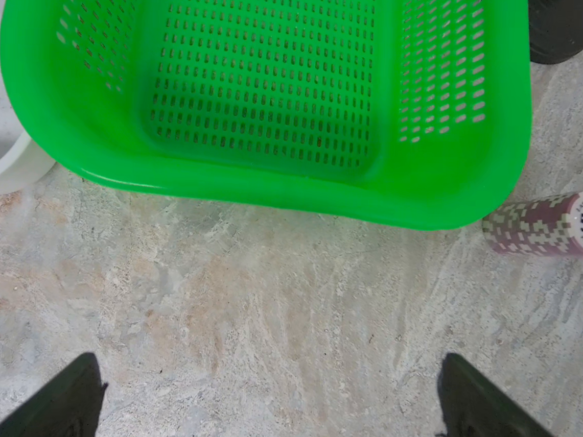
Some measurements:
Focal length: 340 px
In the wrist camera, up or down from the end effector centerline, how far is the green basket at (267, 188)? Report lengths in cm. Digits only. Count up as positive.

0.9

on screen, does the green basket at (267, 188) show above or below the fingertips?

above

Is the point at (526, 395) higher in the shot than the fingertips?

no

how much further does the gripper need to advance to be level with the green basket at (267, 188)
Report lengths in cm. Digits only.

7.9

